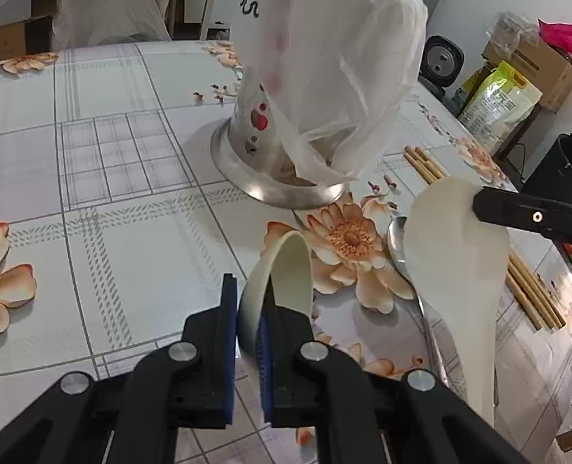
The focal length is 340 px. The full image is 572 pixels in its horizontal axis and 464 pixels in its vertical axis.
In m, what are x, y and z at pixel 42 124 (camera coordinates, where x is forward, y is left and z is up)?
(0.224, 0.201, 0.087)

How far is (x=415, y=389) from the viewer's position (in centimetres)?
6.9

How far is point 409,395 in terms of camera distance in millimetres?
68

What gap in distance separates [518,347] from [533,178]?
5.192ft

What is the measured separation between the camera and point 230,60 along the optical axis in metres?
0.37

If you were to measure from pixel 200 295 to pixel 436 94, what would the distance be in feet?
5.89

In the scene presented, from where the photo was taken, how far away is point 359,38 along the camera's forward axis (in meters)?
0.16

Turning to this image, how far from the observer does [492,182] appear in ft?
1.34

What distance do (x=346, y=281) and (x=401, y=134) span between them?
24.2 centimetres

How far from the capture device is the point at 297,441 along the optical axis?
0.15 metres

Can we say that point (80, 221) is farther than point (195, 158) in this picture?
No

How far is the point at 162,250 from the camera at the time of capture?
0.20m

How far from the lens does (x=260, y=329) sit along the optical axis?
93 millimetres

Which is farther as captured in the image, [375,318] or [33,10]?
[33,10]

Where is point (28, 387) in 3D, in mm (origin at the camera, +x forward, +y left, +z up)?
(122, 124, -82)

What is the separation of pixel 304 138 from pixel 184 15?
63.73 inches

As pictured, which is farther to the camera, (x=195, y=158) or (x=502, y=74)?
(x=502, y=74)

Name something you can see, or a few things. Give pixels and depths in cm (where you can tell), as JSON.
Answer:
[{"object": "cream spoon", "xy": [278, 280]}, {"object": "white ladle", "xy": [453, 258], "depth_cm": 17.4}]
